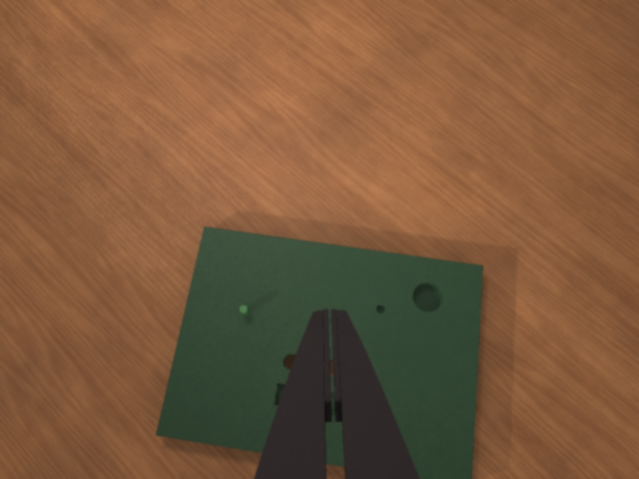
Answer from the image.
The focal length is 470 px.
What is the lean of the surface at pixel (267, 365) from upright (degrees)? 90
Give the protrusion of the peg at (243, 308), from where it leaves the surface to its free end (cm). 1.1
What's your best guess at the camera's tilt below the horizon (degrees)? 73
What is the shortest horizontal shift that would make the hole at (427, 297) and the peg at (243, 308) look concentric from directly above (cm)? 12.2
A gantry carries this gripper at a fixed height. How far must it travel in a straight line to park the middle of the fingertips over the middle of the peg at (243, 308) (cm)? 6.1
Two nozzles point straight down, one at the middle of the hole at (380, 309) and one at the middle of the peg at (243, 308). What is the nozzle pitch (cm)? 9.0
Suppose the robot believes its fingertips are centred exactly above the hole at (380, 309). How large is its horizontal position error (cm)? 4.4
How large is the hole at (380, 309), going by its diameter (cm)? 0.6
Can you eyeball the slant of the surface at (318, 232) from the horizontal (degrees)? 0
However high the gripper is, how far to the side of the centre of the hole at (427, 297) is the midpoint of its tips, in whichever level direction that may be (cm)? 7.5
